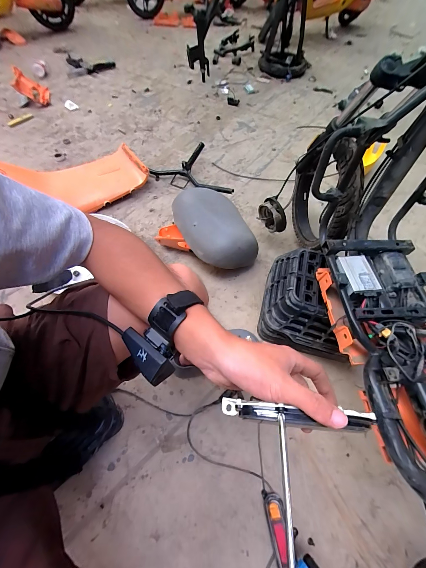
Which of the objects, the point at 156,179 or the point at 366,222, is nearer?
the point at 366,222

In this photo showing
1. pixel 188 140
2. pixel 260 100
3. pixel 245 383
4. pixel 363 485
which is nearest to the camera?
pixel 245 383

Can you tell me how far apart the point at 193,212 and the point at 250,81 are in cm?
132.4

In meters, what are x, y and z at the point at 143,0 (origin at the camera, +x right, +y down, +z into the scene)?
(-0.436, -1.787, 1.539)

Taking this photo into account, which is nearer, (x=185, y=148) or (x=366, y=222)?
(x=366, y=222)

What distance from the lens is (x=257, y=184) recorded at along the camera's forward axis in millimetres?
1154

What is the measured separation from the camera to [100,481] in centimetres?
58.7

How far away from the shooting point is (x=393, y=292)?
58.3 centimetres

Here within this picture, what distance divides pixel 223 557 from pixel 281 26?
272.3 centimetres

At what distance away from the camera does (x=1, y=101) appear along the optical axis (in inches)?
50.89

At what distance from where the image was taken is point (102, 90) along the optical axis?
4.333 ft

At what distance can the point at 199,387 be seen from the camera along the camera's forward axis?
2.323ft

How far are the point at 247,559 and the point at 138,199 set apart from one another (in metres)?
1.150

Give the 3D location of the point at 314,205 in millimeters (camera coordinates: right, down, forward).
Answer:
(479, -369, 1146)

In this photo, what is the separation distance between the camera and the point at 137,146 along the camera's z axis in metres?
1.200

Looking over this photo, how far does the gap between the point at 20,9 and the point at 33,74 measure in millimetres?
687

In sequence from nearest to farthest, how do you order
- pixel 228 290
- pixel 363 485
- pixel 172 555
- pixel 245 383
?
pixel 245 383 < pixel 172 555 < pixel 363 485 < pixel 228 290

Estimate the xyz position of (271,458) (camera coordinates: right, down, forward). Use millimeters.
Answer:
(154, 457, 636)

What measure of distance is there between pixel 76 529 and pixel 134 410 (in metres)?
0.252

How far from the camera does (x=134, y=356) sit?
0.895 feet

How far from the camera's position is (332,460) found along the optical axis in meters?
0.636

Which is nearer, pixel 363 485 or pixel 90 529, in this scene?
pixel 90 529

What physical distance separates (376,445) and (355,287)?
0.444 metres
